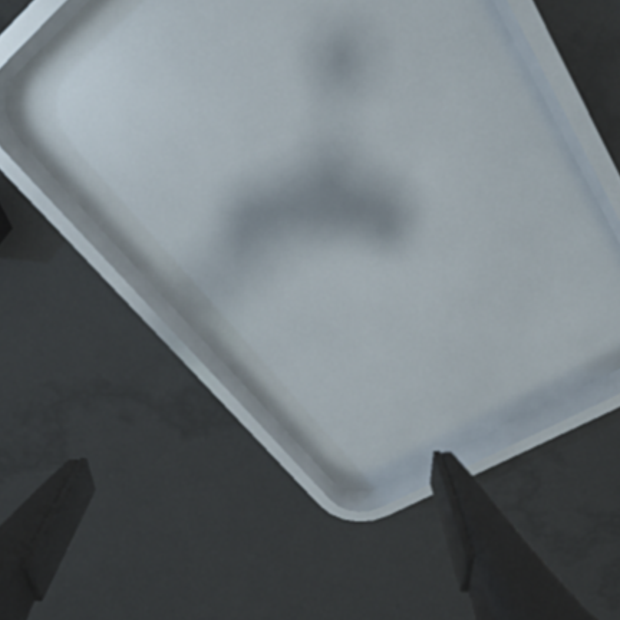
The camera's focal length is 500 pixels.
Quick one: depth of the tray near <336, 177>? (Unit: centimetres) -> 18.8
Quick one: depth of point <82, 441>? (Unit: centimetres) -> 25.8
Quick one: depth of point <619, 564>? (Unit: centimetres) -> 27.6
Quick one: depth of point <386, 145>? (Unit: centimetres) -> 18.2
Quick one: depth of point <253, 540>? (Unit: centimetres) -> 28.3
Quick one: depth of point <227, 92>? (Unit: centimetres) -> 17.7
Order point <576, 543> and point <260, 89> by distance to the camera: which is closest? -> point <260, 89>
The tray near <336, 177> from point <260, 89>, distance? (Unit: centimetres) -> 4.1
